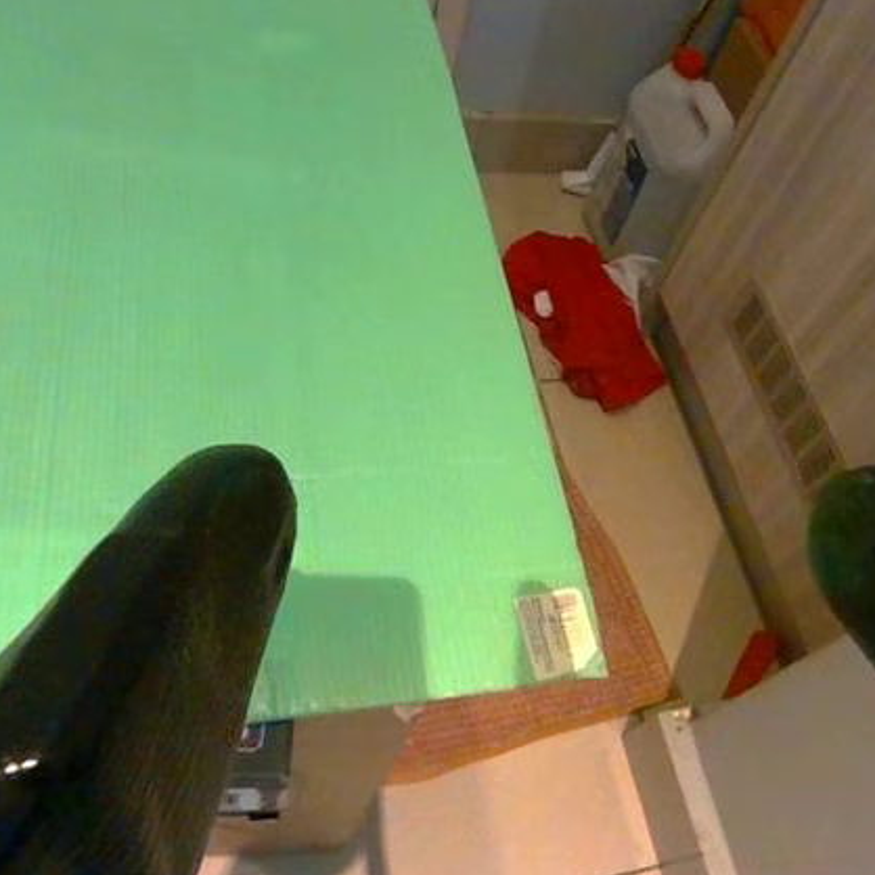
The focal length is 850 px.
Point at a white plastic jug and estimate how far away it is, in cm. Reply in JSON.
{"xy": [672, 141], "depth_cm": 93.5}
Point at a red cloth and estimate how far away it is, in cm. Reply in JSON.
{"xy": [589, 331], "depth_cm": 97.8}
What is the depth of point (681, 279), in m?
0.935
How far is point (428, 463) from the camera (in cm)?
28.8
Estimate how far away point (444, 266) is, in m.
0.341
